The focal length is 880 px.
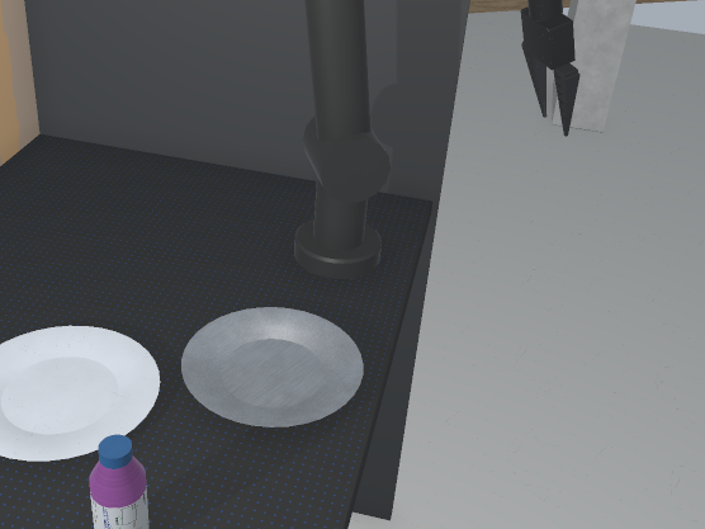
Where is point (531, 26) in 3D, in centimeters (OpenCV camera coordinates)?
(24.2, -32.2, 118.5)

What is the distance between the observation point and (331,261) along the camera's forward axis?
1.254m

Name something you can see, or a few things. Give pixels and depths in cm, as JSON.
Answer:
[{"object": "plate", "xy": [56, 392], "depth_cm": 103.1}, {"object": "bottle", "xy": [119, 501], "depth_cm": 80.8}]

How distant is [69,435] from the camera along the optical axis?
97.3 centimetres

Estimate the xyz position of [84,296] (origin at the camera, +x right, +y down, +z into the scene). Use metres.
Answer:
(-0.365, 0.043, 1.193)

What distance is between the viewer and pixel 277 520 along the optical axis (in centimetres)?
91.2

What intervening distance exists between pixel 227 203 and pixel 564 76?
0.568m

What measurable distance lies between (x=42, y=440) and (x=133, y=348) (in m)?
0.173

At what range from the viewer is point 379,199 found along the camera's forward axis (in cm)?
147.7

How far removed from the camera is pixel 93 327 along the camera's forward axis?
1118 millimetres

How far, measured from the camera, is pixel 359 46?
110.8cm

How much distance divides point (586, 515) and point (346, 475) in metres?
1.192

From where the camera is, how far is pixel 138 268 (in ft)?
4.126

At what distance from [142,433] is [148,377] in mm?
80

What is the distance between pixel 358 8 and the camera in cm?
108.0
